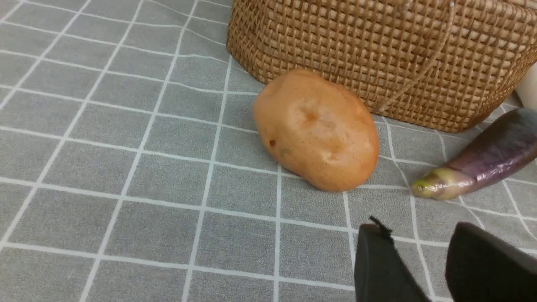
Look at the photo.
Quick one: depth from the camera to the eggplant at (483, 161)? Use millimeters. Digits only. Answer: 293
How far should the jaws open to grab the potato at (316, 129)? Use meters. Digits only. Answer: 0.093
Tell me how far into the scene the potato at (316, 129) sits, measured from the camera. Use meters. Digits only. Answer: 0.236
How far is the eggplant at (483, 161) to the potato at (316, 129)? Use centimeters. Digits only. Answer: 14.7
